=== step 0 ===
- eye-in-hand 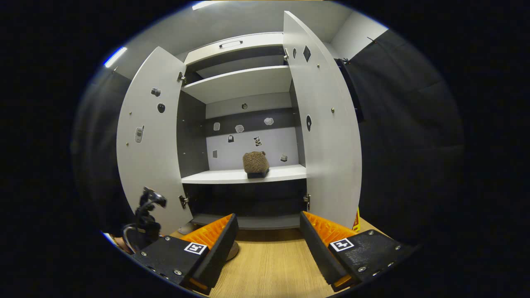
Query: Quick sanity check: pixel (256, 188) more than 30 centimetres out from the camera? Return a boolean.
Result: True
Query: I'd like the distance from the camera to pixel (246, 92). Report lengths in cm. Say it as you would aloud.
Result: Sixty-two centimetres.
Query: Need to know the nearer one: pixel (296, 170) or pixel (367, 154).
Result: Pixel (296, 170).
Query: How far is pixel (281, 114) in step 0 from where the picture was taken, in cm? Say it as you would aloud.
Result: Sixty-eight centimetres.
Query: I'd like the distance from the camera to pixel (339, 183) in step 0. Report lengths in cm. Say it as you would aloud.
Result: Seventeen centimetres.
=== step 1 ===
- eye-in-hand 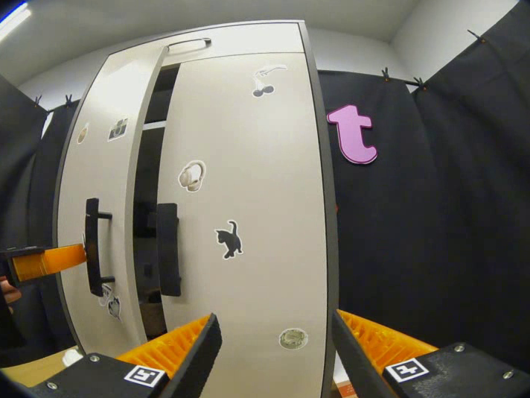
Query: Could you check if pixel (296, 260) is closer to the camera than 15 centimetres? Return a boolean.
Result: False
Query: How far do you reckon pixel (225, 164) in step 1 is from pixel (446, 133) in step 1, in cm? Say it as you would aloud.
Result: Eighty-seven centimetres.
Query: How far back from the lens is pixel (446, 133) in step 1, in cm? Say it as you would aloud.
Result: Sixty-nine centimetres.
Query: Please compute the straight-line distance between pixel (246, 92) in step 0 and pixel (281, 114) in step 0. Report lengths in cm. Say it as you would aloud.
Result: Twenty-three centimetres.
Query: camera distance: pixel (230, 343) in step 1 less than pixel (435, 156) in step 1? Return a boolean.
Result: True
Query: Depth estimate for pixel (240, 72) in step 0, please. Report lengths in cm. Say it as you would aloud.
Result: Forty-one centimetres.
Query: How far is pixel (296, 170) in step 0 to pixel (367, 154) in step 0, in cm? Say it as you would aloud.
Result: Sixty-five centimetres.
